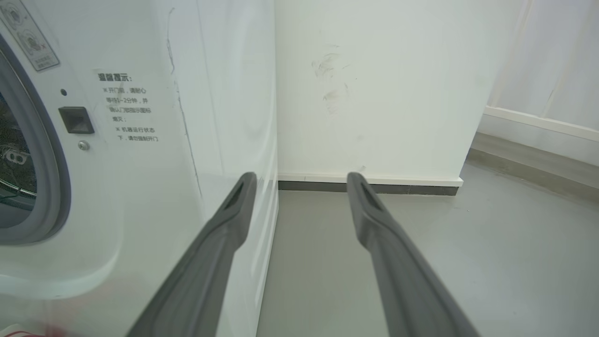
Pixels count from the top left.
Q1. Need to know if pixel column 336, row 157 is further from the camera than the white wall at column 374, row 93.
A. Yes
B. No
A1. A. Yes

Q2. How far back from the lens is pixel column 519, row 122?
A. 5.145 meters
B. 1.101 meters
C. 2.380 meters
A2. B. 1.101 meters

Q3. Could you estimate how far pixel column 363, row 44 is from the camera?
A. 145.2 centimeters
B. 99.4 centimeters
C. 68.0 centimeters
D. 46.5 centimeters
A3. C. 68.0 centimeters

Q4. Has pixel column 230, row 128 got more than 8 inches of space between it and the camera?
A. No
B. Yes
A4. B. Yes

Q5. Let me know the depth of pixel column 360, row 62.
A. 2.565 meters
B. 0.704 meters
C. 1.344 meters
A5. B. 0.704 meters

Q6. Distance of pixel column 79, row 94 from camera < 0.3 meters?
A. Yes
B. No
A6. A. Yes

